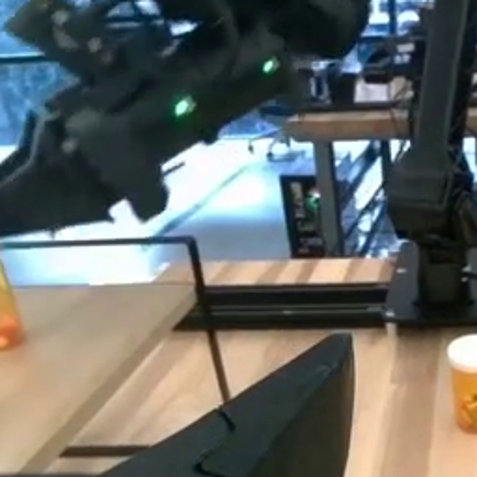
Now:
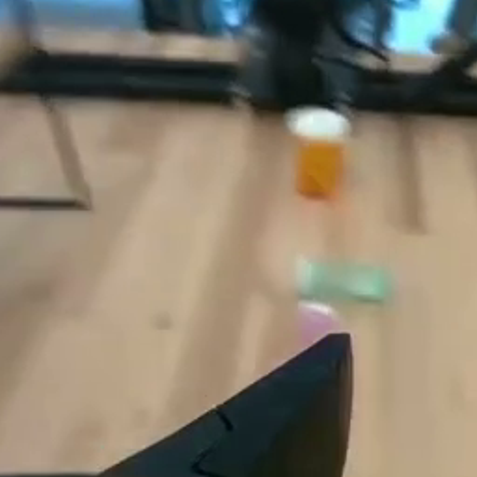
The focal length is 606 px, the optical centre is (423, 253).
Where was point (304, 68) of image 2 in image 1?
[452, 287]
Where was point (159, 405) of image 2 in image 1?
out of view
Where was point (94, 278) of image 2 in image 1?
out of view
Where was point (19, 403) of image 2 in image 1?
out of view
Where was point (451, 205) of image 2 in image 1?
out of view
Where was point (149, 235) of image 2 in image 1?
out of view
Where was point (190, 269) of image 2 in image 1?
out of view
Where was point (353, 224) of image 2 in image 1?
out of view
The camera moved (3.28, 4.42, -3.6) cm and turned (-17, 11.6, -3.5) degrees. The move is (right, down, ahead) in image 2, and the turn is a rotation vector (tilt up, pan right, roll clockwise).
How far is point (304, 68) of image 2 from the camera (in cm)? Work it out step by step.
Match in image 1: (452, 287)
Lens distortion: small
Without the rotation = (452, 287) rotated by (17, -11.6, 3.5) degrees = (330, 101)
Shift in y = 101 - 68 = 33 px
Pixels from centre = 101 - 253 = -152 px
Depth = (focal length * move down - pixels from centre * move ahead) / shift = (606 * 4.42 - (-152) * (-3.6)) / 33 = (2678.52 - 547.2) / 33 = 2131.32 / 33 = 64.6 cm
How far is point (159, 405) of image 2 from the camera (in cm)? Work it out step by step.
Match in image 1: out of view, so can't triangulate
Estimated depth: about 35.7 cm
